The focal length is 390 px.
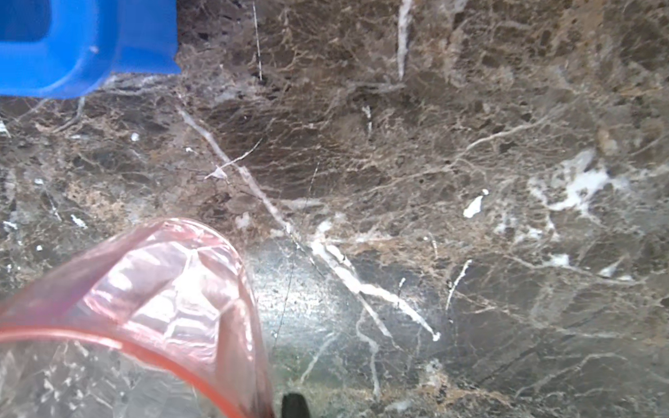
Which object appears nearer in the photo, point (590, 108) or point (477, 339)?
point (590, 108)

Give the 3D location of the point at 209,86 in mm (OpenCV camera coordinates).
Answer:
(-61, -56, 177)

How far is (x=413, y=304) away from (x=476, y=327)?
0.112ft

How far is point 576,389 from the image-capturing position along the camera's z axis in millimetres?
226

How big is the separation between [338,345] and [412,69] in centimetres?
13.8

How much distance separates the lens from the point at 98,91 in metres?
0.175

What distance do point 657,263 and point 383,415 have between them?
0.497 feet

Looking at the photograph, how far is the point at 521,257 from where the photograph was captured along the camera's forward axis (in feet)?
0.676

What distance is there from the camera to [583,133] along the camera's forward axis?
19.2cm

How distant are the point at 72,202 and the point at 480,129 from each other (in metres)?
0.209

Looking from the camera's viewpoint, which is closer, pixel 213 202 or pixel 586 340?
pixel 213 202

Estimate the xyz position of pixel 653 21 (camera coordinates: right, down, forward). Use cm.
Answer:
(12.9, -7.3, 18.1)

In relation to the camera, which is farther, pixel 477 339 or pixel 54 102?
pixel 477 339

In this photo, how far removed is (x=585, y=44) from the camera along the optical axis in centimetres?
18.2

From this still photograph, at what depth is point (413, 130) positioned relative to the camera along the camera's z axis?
18.8cm

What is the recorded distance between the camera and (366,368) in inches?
8.67

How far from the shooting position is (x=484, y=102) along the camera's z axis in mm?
186

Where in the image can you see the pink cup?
(79, 394)
